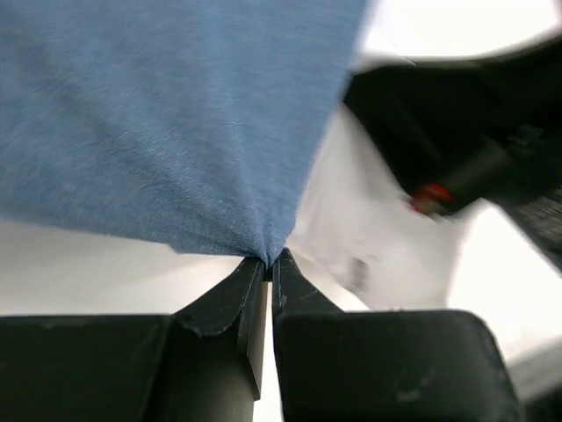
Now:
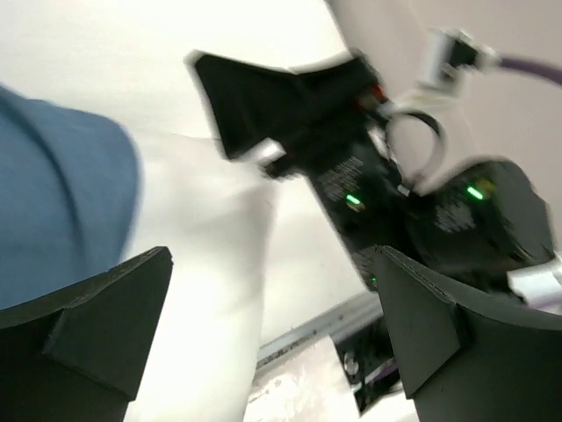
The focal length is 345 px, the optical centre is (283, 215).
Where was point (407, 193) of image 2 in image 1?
moved
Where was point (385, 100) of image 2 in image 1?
moved
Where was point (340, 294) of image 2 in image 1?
[516, 343]
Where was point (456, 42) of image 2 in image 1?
moved
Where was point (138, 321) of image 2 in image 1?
on the gripper
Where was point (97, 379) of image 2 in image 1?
on the gripper
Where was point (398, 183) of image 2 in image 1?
moved
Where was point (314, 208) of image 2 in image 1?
[494, 226]
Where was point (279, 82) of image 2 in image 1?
moved
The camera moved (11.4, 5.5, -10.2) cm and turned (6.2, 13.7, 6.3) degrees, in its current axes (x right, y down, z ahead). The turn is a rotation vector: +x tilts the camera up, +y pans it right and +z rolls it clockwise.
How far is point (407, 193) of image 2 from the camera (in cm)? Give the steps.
Match in image 1: it moved, so can't triangulate
Depth by eye: about 23.0 cm
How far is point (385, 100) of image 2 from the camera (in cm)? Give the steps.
Match in image 1: it moved, so can't triangulate
Depth by eye: about 20.4 cm
